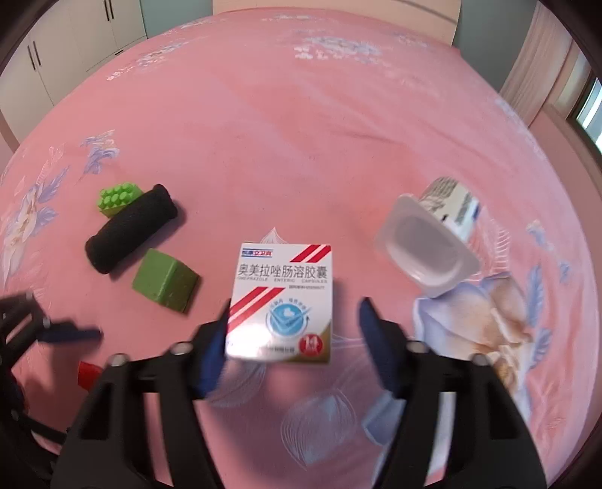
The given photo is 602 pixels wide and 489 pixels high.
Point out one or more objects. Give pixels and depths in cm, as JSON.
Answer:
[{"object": "empty white plastic cup", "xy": [429, 244], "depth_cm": 12.6}]

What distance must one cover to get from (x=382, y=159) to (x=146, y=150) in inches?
9.82

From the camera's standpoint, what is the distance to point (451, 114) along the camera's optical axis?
280mm

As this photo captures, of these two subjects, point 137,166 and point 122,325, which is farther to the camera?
point 137,166

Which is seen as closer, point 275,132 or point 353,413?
point 353,413

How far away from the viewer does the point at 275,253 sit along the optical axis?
106 mm

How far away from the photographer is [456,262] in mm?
116

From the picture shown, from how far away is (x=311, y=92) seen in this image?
25.8cm

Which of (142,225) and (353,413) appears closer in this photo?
(353,413)

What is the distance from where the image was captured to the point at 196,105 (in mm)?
242

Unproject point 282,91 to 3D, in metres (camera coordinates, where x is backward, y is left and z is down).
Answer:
(-0.258, 0.022, -0.206)

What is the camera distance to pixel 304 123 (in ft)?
0.73

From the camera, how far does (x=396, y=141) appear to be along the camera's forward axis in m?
0.21

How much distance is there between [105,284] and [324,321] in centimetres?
17.4

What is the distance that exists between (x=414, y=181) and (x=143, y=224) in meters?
0.23

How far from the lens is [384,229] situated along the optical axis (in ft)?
0.48

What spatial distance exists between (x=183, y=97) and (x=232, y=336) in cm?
33.4

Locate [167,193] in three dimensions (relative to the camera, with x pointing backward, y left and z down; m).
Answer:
(-0.151, 0.098, -0.040)
